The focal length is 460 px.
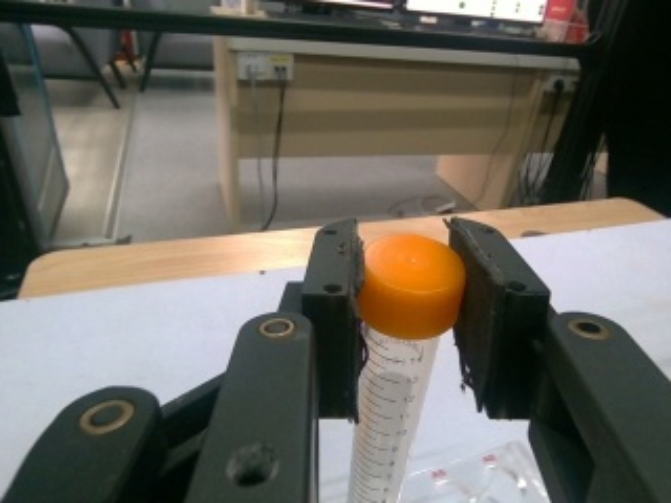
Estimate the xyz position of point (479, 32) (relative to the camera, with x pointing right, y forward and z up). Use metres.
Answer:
(0.442, 1.373, 0.673)

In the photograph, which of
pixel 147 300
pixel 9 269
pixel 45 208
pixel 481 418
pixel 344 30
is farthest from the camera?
pixel 45 208

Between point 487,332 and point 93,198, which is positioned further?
point 93,198

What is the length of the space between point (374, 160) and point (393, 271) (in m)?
2.558

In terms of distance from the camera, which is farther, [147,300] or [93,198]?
[93,198]

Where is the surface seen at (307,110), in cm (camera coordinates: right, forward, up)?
(-9.3, 154.3, 47.8)

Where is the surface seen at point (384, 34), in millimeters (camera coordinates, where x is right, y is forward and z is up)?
(131, 1191, 572)

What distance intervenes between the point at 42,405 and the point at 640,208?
2.486 feet

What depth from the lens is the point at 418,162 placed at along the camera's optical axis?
2.621m

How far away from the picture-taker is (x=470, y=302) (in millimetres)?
90

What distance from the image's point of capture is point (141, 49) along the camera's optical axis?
3720mm

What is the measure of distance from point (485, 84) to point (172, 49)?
269.4 centimetres

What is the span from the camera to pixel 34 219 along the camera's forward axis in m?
1.350

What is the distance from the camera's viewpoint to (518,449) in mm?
193

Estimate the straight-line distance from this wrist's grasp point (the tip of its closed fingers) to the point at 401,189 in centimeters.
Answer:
219.9

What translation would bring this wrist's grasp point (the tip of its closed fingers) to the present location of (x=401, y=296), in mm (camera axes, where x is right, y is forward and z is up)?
(-2, -26, -1)

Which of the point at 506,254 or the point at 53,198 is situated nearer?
the point at 506,254

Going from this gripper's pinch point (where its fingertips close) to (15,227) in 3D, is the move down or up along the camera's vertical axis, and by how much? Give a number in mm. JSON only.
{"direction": "up", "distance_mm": 73}

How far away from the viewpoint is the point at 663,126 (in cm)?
123.2

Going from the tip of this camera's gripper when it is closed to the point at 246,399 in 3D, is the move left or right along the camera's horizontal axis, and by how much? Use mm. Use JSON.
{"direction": "left", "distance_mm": 26}

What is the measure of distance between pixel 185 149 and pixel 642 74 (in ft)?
7.054

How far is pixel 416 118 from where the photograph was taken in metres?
1.656

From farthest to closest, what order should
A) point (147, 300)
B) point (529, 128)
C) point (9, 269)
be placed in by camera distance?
point (529, 128)
point (9, 269)
point (147, 300)

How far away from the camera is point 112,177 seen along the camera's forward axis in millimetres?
2186

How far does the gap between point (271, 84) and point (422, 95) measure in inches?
21.16

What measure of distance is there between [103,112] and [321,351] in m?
3.430

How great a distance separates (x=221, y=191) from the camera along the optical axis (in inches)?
84.35
